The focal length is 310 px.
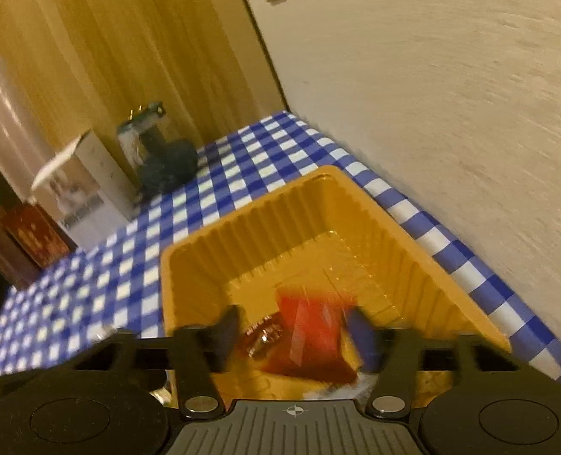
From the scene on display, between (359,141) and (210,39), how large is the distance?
0.385 m

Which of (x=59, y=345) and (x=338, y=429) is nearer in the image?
(x=338, y=429)

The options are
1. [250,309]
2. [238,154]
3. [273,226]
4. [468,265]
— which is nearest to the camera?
[468,265]

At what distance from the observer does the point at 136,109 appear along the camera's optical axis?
580mm

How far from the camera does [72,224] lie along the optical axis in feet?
1.726

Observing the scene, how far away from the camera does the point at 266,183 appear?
1.585 feet

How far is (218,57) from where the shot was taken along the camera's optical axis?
22.74 inches

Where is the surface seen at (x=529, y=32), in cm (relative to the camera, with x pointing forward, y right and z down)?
(10.3, 12.7, -10.3)

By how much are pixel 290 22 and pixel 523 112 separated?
1.257 feet

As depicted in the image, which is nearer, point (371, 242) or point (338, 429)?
point (338, 429)

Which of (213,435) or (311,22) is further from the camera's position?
(311,22)

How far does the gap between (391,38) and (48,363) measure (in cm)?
61.1

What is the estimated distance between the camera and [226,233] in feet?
1.099

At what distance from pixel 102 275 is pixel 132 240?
3.22 inches

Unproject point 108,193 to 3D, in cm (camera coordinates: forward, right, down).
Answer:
(52.8, -32.0, -6.5)

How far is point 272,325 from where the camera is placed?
274mm

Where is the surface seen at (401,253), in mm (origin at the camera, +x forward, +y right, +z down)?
(228, 91, 20)

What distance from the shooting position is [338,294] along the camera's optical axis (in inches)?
11.47

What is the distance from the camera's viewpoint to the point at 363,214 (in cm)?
27.3

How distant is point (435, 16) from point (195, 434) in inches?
9.73

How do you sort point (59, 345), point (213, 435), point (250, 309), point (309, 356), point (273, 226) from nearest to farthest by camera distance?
point (213, 435)
point (309, 356)
point (250, 309)
point (273, 226)
point (59, 345)

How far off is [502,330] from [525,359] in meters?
0.033

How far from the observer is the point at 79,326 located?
0.405 metres
